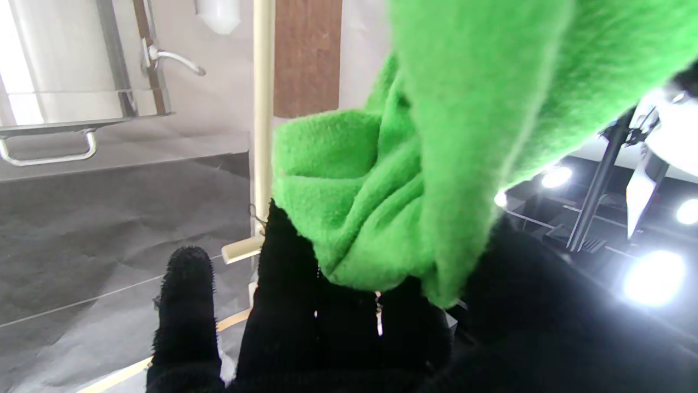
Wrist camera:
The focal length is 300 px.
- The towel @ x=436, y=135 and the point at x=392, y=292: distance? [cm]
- Close to 5.5 centimetres.
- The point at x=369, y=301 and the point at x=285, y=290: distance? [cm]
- Close to 2.8 centimetres.
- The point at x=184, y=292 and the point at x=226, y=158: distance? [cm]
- Close to 39.8 centimetres.
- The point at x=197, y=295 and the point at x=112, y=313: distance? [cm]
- Close to 43.8 centimetres.
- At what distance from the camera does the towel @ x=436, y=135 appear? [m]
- 0.067 metres from the camera.
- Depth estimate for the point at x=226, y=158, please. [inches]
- Estimated at 18.3 inches.
